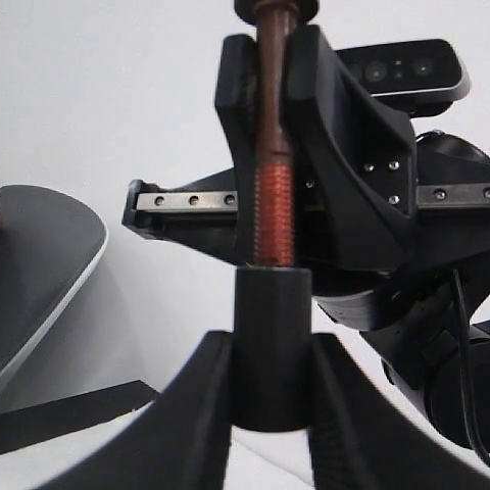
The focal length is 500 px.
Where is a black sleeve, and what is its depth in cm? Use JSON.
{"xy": [273, 343], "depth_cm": 10.4}
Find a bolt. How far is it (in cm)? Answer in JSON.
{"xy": [273, 210], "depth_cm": 11.2}
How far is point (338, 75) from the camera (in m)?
0.131
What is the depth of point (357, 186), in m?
0.133
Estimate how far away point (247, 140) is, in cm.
11.7
